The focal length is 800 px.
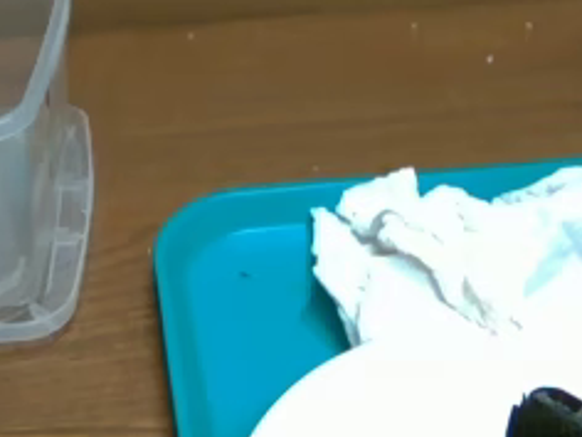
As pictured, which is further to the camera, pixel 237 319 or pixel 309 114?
pixel 309 114

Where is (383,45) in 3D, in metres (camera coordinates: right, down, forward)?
(0.062, -0.121, 0.572)

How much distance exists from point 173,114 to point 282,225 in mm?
133

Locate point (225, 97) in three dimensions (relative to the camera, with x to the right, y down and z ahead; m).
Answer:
(-0.042, -0.077, 0.507)

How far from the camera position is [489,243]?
34.2 centimetres

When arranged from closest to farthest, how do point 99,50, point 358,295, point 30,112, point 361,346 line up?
point 30,112 < point 361,346 < point 358,295 < point 99,50

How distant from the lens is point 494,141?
47.1 cm

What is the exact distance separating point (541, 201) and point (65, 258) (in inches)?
8.08

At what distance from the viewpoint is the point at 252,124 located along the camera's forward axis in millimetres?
479

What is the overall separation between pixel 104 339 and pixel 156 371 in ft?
0.093

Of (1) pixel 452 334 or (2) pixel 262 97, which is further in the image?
(2) pixel 262 97

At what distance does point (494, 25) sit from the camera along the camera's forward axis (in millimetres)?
601

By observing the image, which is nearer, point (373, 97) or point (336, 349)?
point (336, 349)

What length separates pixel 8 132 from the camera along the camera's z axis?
0.272 m

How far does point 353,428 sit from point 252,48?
13.56 inches

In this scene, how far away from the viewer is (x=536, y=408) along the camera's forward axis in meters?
0.100

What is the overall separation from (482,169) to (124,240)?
179mm

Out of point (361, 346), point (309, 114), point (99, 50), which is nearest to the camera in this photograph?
point (361, 346)

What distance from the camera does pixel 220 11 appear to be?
23.80 inches

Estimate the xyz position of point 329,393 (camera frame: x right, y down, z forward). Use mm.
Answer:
(11, 59, 286)

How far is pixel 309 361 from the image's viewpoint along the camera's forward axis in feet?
1.065

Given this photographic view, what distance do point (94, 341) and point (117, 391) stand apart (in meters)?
0.030

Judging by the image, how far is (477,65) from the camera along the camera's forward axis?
0.549 metres
